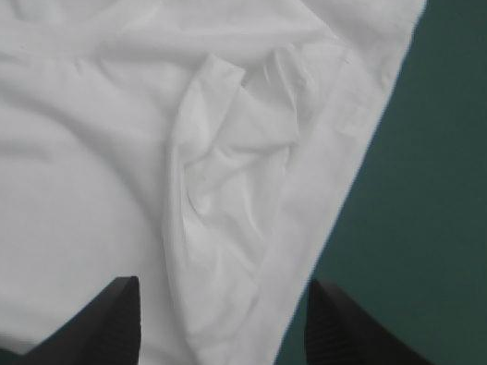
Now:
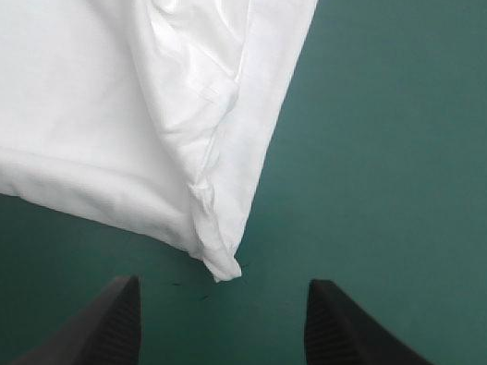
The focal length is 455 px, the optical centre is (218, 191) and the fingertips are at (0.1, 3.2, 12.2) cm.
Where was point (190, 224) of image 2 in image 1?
out of view
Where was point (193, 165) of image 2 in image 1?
out of view
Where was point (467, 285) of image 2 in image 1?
out of view
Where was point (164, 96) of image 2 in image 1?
[190, 302]
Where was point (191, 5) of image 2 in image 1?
[223, 213]
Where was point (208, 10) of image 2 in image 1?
[238, 217]
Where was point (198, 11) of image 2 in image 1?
[229, 219]
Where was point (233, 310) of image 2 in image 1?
out of view
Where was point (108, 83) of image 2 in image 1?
[141, 263]
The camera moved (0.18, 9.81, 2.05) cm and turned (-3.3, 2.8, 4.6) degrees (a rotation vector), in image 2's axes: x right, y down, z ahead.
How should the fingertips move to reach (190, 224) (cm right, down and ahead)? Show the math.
Match in image 1: out of view, so can't triangulate
Estimated depth ≈ 27.3 cm
Right of the camera = (x - centre x) · depth / focal length = (190 - 218) · 27.3 / 455 = -1.7 cm
Down from the camera = (y - centre y) · depth / focal length = (224 - 191) · 27.3 / 455 = 2.0 cm
From the fingertips = (right, down, depth) - fingertips = (-1.7, 2.0, 27.3) - (0.1, 3.2, 12.2) = (-1.8, -1.2, 15.1) cm
Is that point where the fingertips would close? no
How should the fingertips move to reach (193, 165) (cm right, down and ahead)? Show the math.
Match in image 1: out of view, so can't triangulate
Estimated depth ≈ 26.3 cm
Right of the camera = (x - centre x) · depth / focal length = (193 - 218) · 26.3 / 455 = -1.4 cm
Down from the camera = (y - centre y) · depth / focal length = (165 - 191) · 26.3 / 455 = -1.5 cm
From the fingertips = (right, down, depth) - fingertips = (-1.4, -1.5, 26.3) - (0.1, 3.2, 12.2) = (-1.5, -4.7, 14.1) cm
Is that point where the fingertips would close? no
